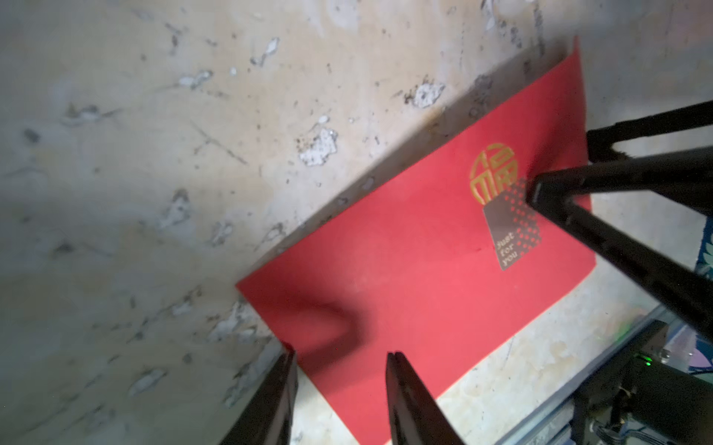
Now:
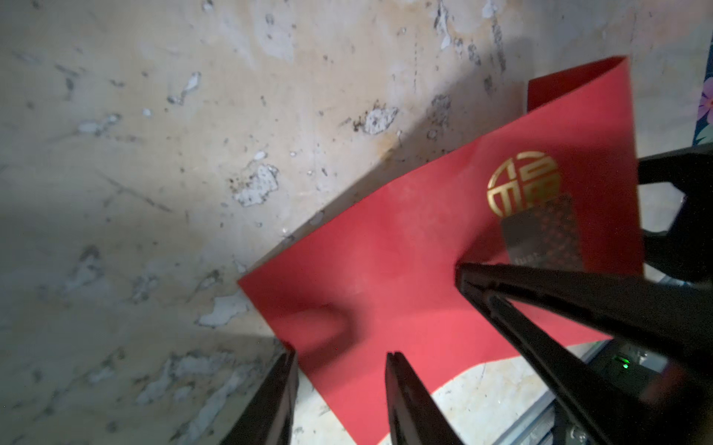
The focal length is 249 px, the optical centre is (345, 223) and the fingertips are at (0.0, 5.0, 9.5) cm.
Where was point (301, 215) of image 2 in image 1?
[354, 179]
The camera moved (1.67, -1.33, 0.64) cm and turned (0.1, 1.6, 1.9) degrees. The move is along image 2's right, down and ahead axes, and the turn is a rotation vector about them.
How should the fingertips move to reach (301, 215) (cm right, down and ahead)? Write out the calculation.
In image 1: (354, 179)
Lens distortion: small
Without the rotation = (354, 179) rotated by (-0.1, -1.6, -1.9) degrees = (346, 179)
Parallax in x = 346 - 301 = 45 px
Pixels from centre = 346 - 345 = 1 px
Depth = (focal length * move right - pixels from centre * move ahead) / parallax = (249 * 1.67 - 1 * 0.64) / 45 = (415.83 - 0.64) / 45 = 415.19 / 45 = 9.2 cm
Right of the camera = (x - centre x) * depth / focal length = (301 - 345) * 9.2 / 249 = -1.6 cm
Down from the camera = (y - centre y) * depth / focal length = (215 - 223) * 9.2 / 249 = -0.3 cm
From the fingertips = (right, down, depth) - fingertips = (-1.6, -0.3, 9.2) - (0.0, 5.0, 9.5) = (-1.6, -5.3, -0.3) cm
Between the fingers? no
